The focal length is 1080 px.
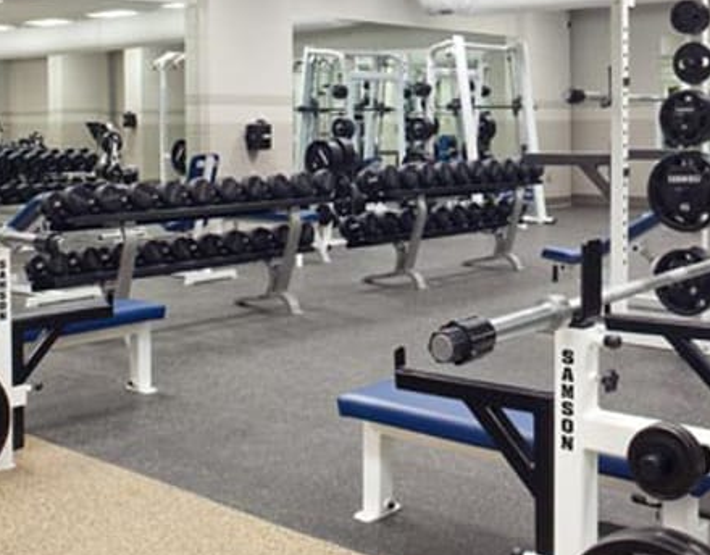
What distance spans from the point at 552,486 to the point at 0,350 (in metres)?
1.84

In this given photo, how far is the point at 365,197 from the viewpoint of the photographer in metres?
6.58

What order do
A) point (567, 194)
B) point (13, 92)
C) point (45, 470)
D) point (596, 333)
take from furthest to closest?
point (567, 194) > point (13, 92) > point (45, 470) > point (596, 333)

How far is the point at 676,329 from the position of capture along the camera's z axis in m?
2.77

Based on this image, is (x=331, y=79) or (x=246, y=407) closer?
(x=246, y=407)

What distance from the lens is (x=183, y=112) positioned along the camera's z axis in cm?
913

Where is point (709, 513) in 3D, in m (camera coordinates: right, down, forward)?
(0.72, 0.48, 2.17)

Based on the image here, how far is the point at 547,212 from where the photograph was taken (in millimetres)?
12197

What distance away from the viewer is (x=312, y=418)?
3.95 m

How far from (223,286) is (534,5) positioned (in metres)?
4.43

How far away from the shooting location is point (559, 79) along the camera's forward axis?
42.6 feet

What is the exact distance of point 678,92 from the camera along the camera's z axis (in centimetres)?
451

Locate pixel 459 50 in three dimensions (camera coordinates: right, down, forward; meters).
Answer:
(0.89, -1.93, 9.22)

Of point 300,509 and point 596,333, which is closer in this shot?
point 596,333

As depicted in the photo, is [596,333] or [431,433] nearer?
[596,333]

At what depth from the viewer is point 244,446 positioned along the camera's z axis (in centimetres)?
362

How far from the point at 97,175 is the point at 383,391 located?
657cm

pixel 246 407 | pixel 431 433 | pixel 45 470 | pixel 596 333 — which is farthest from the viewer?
pixel 246 407

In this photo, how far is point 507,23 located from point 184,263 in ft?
25.0

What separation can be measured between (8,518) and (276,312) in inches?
129

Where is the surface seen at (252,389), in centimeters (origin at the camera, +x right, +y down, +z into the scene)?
(-42, 46, 439)

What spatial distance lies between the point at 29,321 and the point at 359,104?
21.6ft

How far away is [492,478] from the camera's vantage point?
3262 mm
